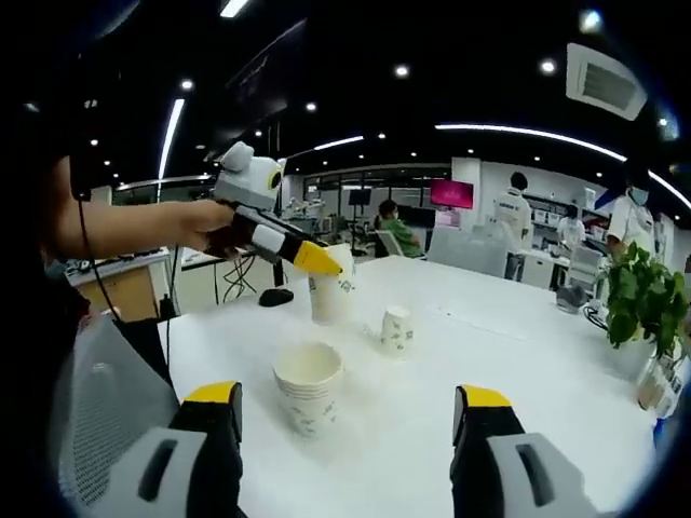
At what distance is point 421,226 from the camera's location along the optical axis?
4524 mm

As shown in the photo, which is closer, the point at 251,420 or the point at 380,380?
the point at 251,420

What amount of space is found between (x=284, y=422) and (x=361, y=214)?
17.316ft

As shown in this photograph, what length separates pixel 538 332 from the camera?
1.438ft

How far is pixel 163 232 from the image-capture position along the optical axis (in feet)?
0.670

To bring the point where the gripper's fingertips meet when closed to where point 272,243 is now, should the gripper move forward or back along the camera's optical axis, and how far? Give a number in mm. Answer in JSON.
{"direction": "forward", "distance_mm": 98}

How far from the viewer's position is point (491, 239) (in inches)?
39.07

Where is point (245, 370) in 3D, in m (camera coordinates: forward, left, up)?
(0.338, 0.171, -0.158)

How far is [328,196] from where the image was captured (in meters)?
5.514

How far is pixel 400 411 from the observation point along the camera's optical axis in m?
0.270

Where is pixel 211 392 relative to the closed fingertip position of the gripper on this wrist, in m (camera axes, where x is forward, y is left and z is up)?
(-0.046, 0.074, 0.003)

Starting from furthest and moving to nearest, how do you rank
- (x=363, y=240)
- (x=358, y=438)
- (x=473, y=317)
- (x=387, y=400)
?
(x=363, y=240)
(x=473, y=317)
(x=387, y=400)
(x=358, y=438)

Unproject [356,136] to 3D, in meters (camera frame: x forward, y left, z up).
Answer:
(3.914, -0.209, 2.835)

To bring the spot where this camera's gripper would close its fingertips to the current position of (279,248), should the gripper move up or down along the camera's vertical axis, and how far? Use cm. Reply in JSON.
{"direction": "up", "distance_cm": 8.6}

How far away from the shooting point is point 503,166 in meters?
3.653

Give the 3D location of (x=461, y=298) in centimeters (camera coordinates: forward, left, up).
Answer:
(68.2, -38.0, -6.7)

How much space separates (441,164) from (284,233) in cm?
567.7

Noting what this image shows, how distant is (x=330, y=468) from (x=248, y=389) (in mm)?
179

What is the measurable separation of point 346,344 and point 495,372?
29.8 centimetres

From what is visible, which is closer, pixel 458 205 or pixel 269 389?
pixel 269 389

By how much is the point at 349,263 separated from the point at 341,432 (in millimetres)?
210

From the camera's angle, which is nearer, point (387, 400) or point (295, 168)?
point (387, 400)

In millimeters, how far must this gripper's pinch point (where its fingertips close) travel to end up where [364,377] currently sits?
242

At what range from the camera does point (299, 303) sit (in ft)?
2.045

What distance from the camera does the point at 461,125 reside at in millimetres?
2601

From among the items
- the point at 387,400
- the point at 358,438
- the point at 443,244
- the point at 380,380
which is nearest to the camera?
the point at 358,438

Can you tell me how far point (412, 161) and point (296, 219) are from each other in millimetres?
3192
